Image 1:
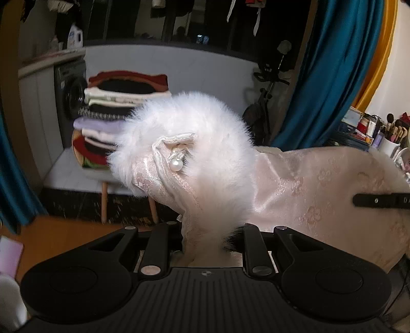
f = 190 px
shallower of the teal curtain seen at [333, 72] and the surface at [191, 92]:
the teal curtain seen at [333, 72]
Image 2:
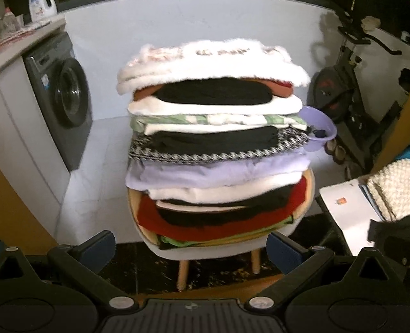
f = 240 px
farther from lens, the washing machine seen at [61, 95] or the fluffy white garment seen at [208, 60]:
the washing machine
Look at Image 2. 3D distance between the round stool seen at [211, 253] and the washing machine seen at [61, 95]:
1.21 m
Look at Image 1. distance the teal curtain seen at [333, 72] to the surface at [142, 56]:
1.79 m
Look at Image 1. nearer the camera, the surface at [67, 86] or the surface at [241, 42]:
the surface at [67, 86]
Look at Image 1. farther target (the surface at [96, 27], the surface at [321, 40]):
the surface at [96, 27]
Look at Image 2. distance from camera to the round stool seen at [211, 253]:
0.72 m
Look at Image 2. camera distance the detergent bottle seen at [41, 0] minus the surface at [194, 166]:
0.50 m
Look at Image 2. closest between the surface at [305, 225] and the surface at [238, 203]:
the surface at [238, 203]
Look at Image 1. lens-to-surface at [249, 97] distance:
2.16 m
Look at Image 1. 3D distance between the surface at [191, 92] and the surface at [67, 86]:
1.33 m
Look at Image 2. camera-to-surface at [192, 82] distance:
0.57 m
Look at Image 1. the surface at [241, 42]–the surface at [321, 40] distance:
1.37 m
